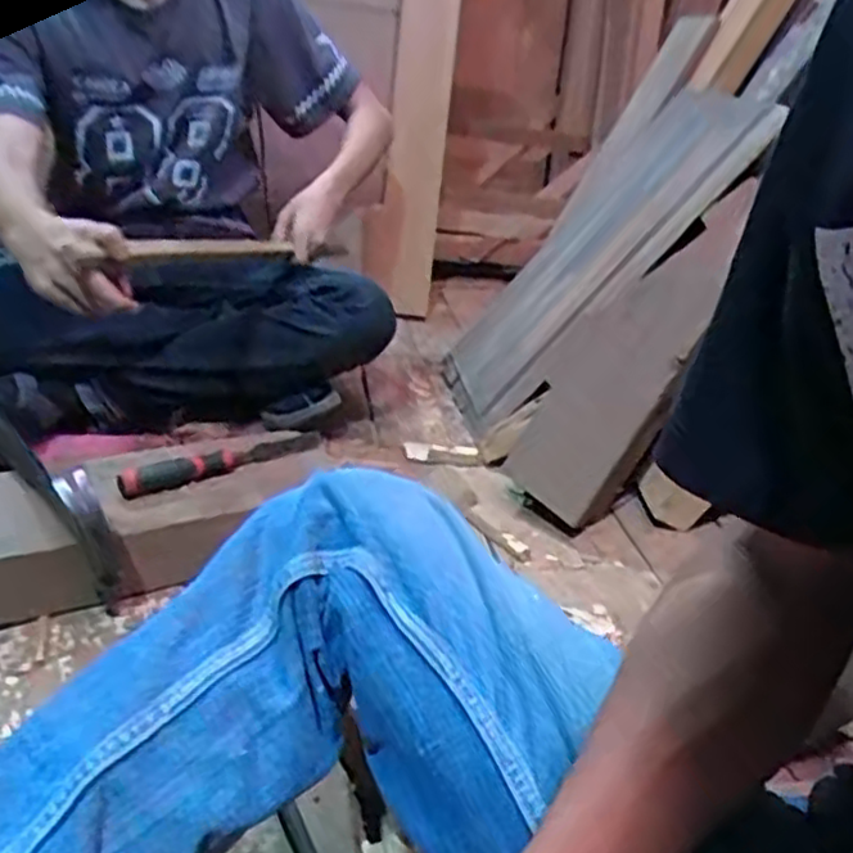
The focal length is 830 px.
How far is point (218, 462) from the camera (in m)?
0.924
